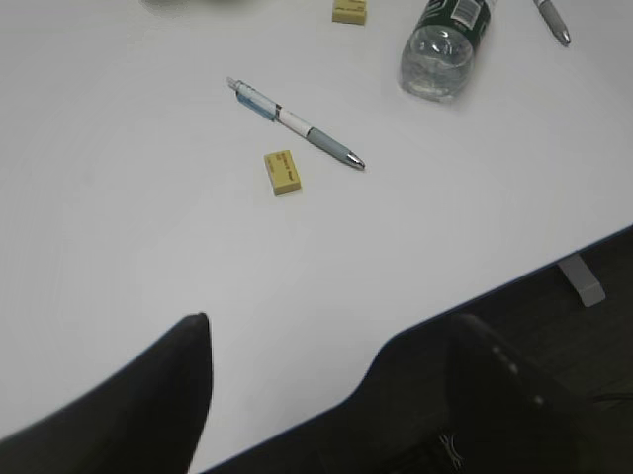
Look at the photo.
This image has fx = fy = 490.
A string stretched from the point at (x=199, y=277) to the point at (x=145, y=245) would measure 49 mm.
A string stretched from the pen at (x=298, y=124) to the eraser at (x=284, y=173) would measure 52 mm.
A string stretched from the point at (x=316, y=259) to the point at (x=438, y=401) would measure 820 mm.
